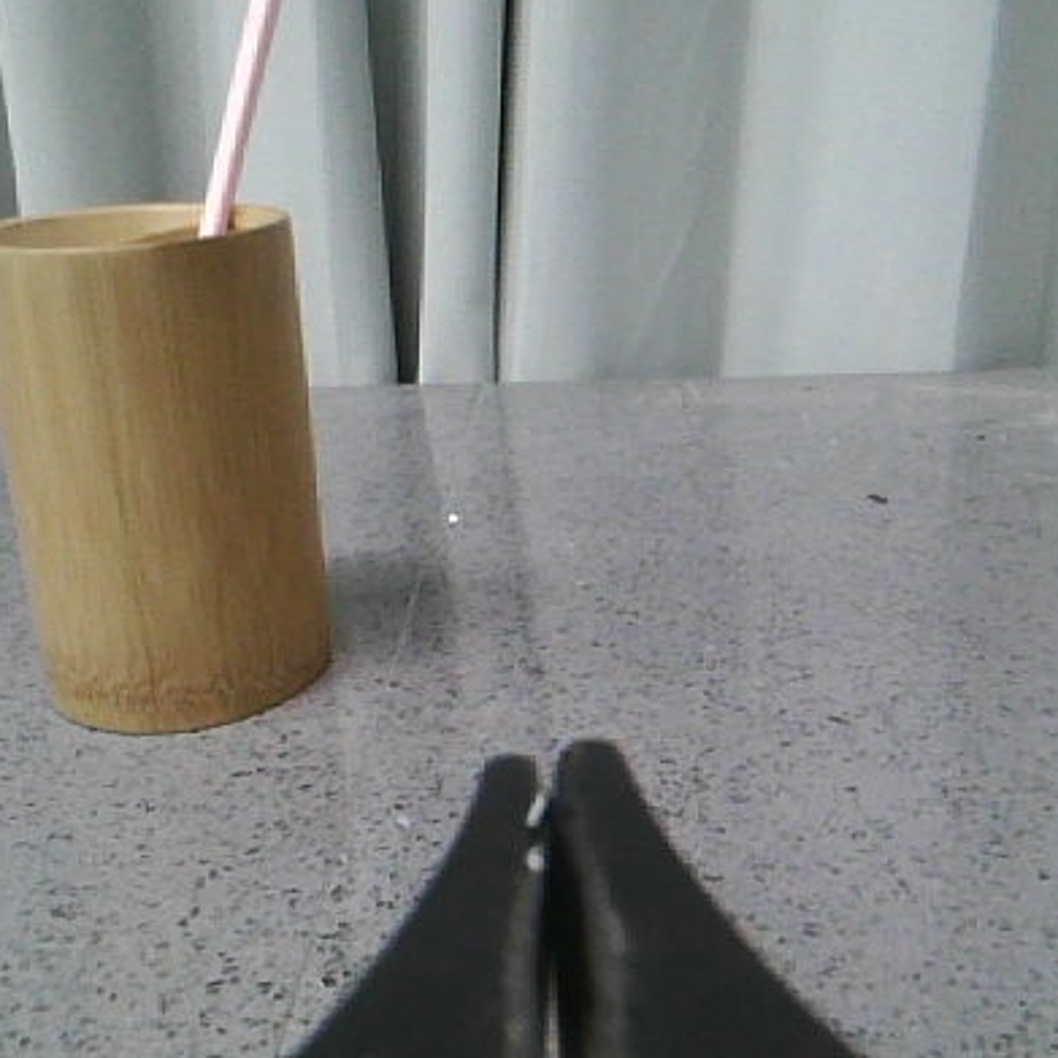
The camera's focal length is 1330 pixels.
**Looking at the picture, what's the actual width of the yellow-brown bamboo cylinder at pixel (150, 461)?
(a) 15.5 centimetres
(b) 7.6 centimetres**
b

**Next: the yellow-brown bamboo cylinder at pixel (150, 461) or the pale pink chopstick at pixel (247, 66), which is closer to the camera?
(a) the pale pink chopstick
(b) the yellow-brown bamboo cylinder**
b

**What's the physical length of the yellow-brown bamboo cylinder at pixel (150, 461)?
(a) 23.9 centimetres
(b) 62.3 centimetres
(c) 38.6 centimetres
(d) 14.8 centimetres**
d

